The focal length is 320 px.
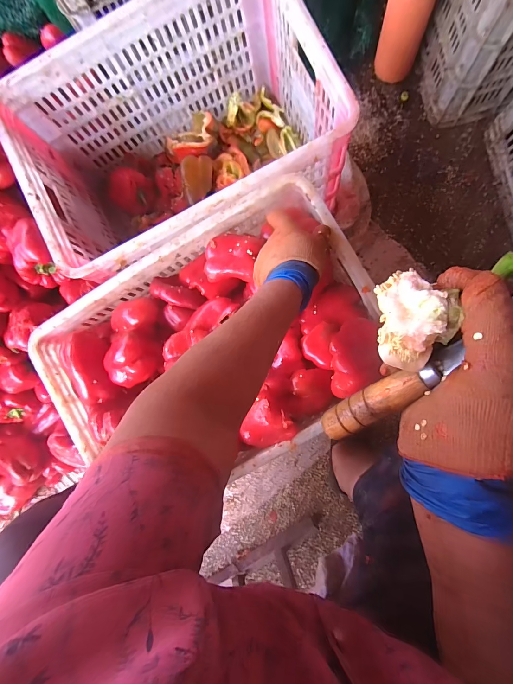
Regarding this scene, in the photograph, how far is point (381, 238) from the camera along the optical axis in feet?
2.43

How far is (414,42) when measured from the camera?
2.241 feet

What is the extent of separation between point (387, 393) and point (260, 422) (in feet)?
0.84

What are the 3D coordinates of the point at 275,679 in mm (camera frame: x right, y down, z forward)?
(11, 197, 177)

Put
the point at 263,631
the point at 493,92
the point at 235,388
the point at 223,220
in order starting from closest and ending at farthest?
the point at 263,631 < the point at 235,388 < the point at 223,220 < the point at 493,92

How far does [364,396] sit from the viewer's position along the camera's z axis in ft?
0.76

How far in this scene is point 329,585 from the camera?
45.5 centimetres

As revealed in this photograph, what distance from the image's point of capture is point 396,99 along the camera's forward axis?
757 mm

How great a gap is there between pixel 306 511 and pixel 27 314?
694mm

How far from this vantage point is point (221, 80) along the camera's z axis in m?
0.71

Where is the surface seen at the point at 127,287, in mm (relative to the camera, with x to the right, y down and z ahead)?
(-206, -85, 542)

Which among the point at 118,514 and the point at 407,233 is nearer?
the point at 118,514

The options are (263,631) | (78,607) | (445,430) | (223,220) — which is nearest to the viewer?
(78,607)

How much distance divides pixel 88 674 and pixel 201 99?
88.9 cm

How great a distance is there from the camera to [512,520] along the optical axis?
0.18 meters

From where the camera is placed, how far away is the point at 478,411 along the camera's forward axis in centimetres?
16.4

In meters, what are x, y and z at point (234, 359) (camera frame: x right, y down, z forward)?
(-0.019, 0.018, 0.293)

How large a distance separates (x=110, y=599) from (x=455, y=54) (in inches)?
36.46

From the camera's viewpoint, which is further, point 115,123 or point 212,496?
point 115,123

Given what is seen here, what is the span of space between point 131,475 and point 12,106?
70.8cm

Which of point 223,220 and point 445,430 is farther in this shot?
point 223,220

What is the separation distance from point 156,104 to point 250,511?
2.984 ft

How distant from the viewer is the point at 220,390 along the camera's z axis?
276 millimetres
